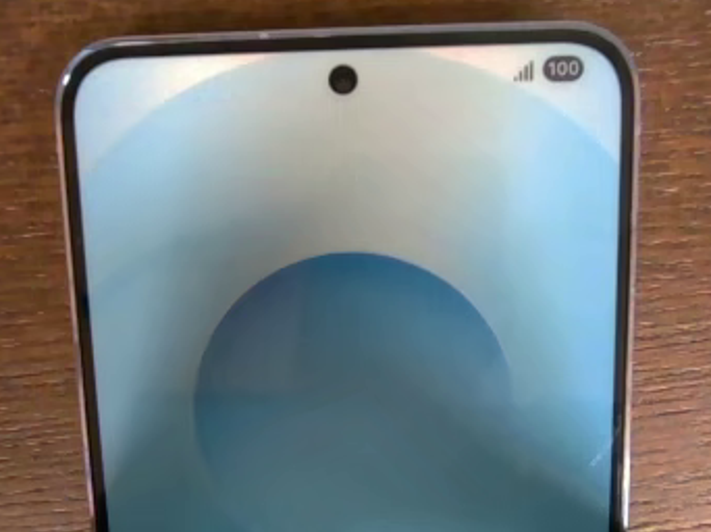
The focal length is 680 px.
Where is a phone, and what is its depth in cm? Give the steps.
Position in the image: (348, 190)
Opposite edges: (82, 369), (628, 369)
Size in pixels = 628 - 82 = 546 px
True size: about 7.0 cm
Depth = focal length * true size / size in pixels = 680 * 7.0 / 546 = 8.7 cm
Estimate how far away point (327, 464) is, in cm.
8.8
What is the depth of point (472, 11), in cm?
8.8
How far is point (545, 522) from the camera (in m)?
0.089
